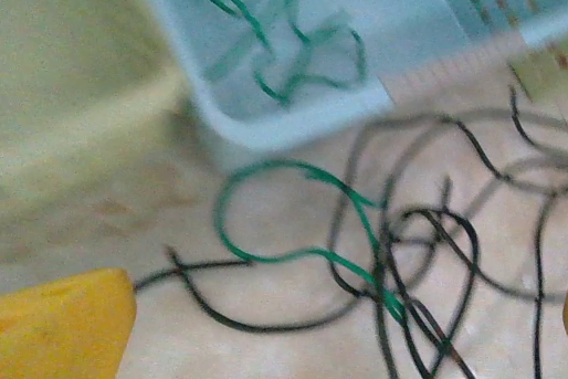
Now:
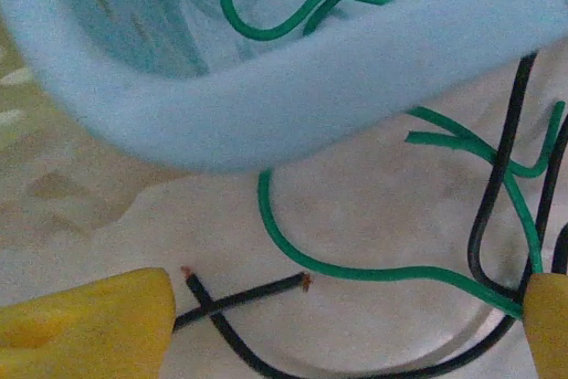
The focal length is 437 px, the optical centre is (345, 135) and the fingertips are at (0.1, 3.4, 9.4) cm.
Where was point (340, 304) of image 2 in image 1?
[256, 277]
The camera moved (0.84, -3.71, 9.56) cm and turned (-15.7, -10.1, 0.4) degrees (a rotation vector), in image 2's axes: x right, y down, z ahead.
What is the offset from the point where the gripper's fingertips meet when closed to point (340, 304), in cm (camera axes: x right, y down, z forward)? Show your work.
Match in image 1: (256, 277)
Lens distortion: small
Without the rotation = (256, 277) rotated by (15.7, 10.1, -0.4) degrees = (338, 151)
Parallax in y = 151 - 304 = -153 px
Pixels from centre = 151 - 135 = 16 px
Depth = (focal length × move down - pixels from centre × move ahead) / parallax = (437 × (-3.71) - 16 × 9.56) / (-153) = (-1621.27 - 152.96) / (-153) = -1774.23 / (-153) = 11.6 cm
Right of the camera = (x - centre x) × depth / focal length = (340 - 345) × 11.6 / 437 = -0.1 cm
Down from the camera = (y - centre y) × depth / focal length = (304 - 135) × 11.6 / 437 = 4.5 cm
From the fingertips = (right, down, depth) - fingertips = (-0.1, 4.5, 11.6) - (0.1, 3.4, 9.4) = (-0.2, 1.1, 2.2) cm
Would the fingertips close on that exact spot? no
